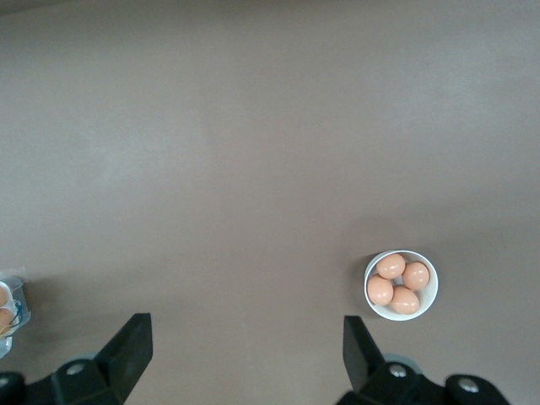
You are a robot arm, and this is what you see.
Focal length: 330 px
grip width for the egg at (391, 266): 46 millimeters
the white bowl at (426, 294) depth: 535 millimeters
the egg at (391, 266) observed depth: 515 millimeters
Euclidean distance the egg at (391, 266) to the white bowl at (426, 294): 86 millimeters
